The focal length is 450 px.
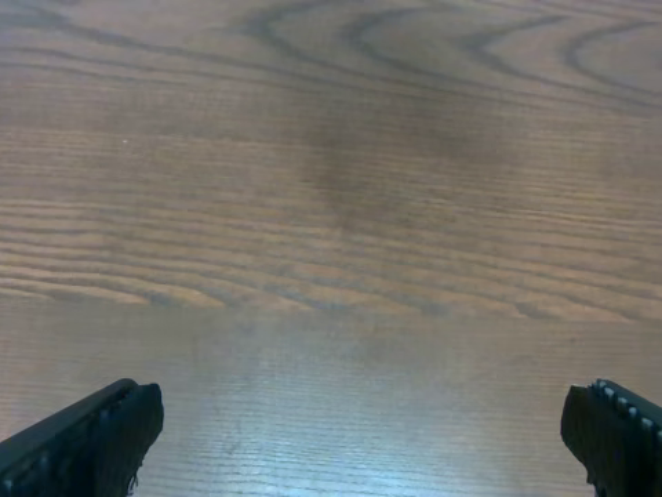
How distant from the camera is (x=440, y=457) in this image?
0.348 m

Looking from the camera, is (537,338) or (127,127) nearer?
(537,338)

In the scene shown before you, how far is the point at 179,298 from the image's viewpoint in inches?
14.76

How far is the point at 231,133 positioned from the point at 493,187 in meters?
0.233

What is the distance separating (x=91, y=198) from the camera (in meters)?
0.391

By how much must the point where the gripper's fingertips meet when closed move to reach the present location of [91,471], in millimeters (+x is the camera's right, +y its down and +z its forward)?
(-46, 2, -19)

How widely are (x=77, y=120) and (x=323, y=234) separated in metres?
0.234

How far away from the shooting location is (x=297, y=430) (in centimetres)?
35.5

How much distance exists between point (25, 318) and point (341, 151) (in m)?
0.290

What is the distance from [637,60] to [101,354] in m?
0.543

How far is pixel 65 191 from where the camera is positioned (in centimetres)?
39.3

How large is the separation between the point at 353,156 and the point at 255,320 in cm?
16.2

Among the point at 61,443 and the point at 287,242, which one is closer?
the point at 61,443

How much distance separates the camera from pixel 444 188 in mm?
384

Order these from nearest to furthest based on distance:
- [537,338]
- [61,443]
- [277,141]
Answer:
1. [61,443]
2. [537,338]
3. [277,141]

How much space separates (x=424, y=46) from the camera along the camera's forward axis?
1.335ft

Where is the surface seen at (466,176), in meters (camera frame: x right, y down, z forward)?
(0.120, -0.064, 0.385)

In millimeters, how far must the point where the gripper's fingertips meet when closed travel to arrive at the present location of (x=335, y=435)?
283

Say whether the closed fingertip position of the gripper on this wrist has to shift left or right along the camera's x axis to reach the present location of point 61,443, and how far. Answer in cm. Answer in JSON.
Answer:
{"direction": "left", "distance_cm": 4.7}

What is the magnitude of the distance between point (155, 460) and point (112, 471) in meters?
0.314

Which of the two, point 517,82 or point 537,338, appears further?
point 517,82

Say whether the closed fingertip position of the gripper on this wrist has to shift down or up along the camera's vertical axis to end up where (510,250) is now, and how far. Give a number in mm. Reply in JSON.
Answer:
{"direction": "up", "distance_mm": 32}

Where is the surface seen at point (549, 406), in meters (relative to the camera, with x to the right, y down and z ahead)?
(0.179, 0.129, 0.352)

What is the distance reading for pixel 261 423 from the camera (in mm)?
357

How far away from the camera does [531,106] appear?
395 millimetres

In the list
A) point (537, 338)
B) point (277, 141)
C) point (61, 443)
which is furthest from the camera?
point (277, 141)

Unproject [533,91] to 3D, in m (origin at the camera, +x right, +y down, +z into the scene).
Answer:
(0.186, -0.144, 0.397)
